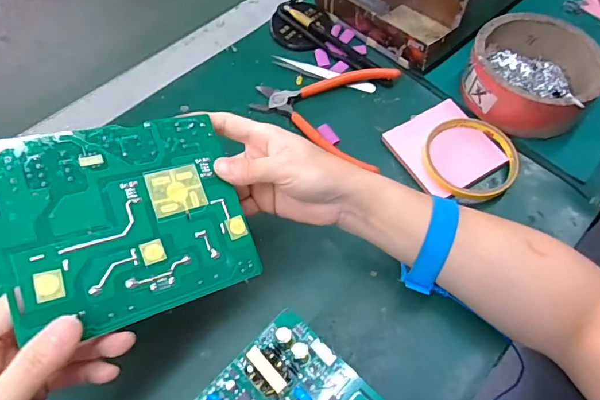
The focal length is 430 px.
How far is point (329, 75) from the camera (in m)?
0.459
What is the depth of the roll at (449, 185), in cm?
40.2
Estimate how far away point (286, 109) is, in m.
0.426
